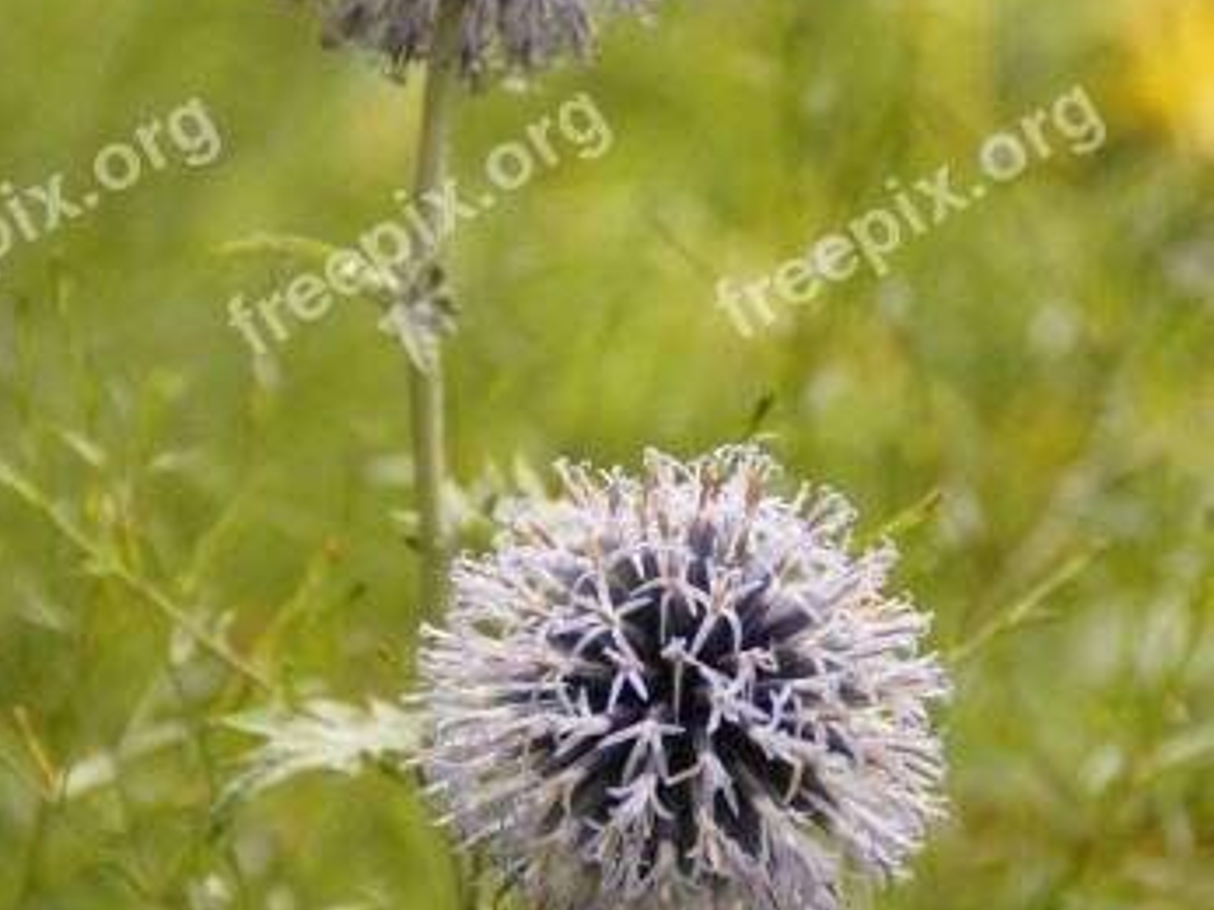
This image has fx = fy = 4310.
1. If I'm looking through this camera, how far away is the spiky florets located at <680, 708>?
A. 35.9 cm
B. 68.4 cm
A
